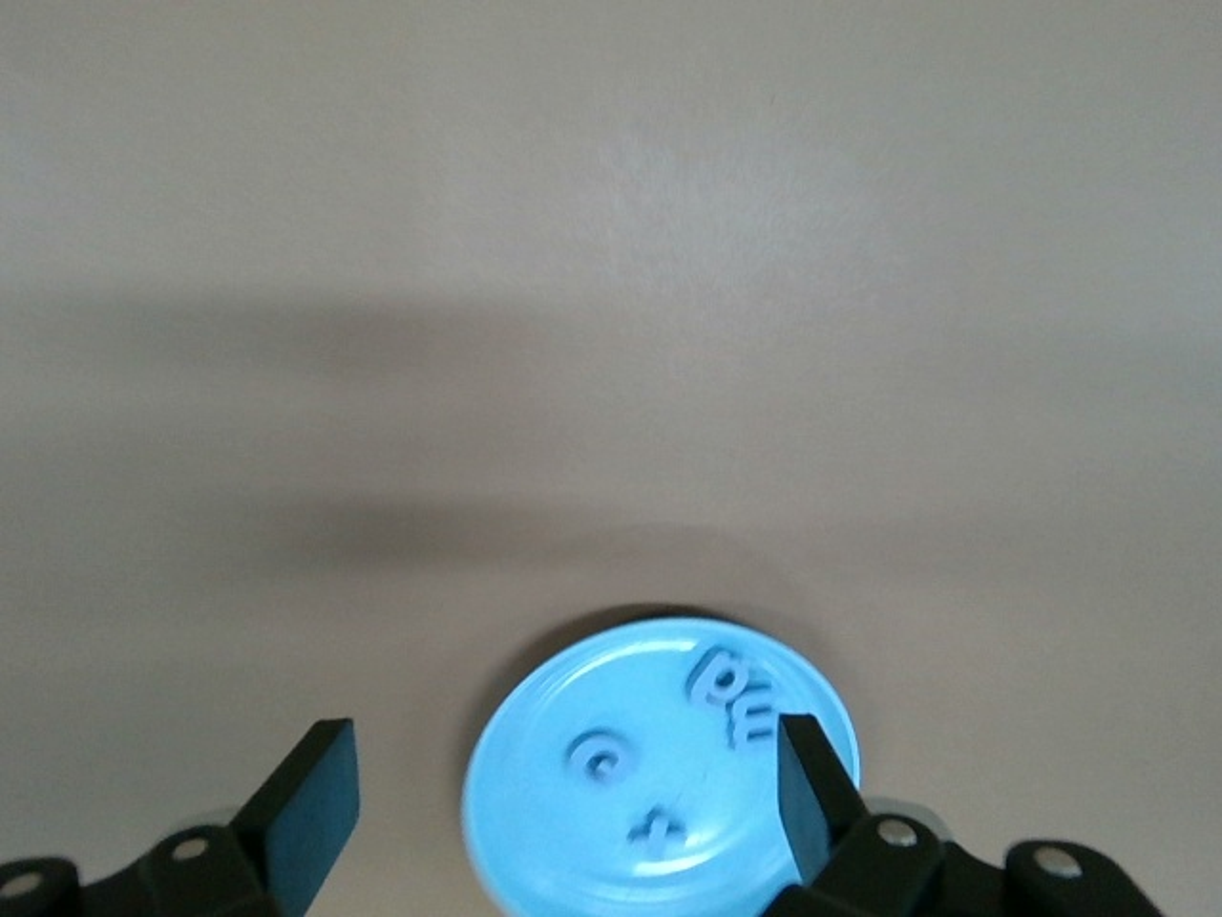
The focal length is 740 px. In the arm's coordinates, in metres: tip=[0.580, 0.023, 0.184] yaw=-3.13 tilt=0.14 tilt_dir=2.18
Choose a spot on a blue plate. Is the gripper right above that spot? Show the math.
Blue plate: pixel (621, 788)
Going straight down, the gripper lands at: (556, 497)
Offset right in the image: about 0.029 m
Offset up in the image: about -0.159 m
Image right, in the arm's axes = (cos(yaw), sin(yaw)) = (cos(-3.13), sin(-3.13)) = (-1.000, -0.012)
Image up, in the arm's axes = (-sin(yaw), cos(yaw)) = (0.012, -1.000)
Move = offset right * image right + offset up * image up = 0.029 * (-1.000, -0.012) + (-0.159) * (0.012, -1.000) = (-0.031, 0.159) m
Target = tip + move = (0.580, 0.023) + (-0.031, 0.159) = (0.549, 0.182) m
Length of the move = sqrt((-0.031)^2 + 0.159^2) = 0.162 m
Lined up (within 0.02 m)? 0.162 >= 0.02, so no
